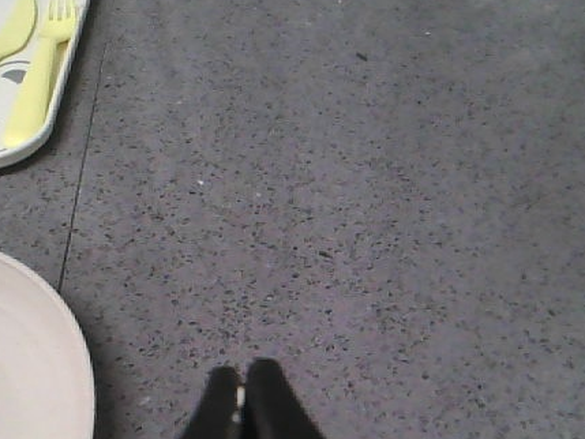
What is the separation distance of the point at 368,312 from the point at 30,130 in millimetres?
211

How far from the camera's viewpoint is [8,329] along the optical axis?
275 mm

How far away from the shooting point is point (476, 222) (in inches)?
13.51

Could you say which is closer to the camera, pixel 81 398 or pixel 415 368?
pixel 81 398

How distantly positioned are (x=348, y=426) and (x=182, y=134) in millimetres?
199

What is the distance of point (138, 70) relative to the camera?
432 mm

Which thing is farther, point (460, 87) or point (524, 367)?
point (460, 87)

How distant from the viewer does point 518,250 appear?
33.1cm

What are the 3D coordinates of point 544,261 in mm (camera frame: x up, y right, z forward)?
(-20, 118, 326)

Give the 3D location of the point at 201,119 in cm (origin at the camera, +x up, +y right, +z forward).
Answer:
(6.0, -5.4, 39.7)

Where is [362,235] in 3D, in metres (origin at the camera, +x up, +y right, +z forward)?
(-0.008, 0.034, 0.334)

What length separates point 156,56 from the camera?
443 millimetres

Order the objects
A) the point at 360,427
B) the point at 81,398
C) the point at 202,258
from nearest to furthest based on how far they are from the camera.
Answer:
the point at 81,398 < the point at 360,427 < the point at 202,258

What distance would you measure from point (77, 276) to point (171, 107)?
0.451 ft

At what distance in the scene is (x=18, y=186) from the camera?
0.35 meters

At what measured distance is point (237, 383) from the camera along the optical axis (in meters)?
0.11

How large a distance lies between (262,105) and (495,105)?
13.9 centimetres

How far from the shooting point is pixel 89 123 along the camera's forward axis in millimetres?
389

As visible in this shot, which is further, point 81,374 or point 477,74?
point 477,74

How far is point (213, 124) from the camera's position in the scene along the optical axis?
394mm

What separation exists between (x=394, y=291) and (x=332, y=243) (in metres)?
0.04

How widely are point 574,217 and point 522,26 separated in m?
0.19

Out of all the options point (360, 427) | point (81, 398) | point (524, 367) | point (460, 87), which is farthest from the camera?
point (460, 87)
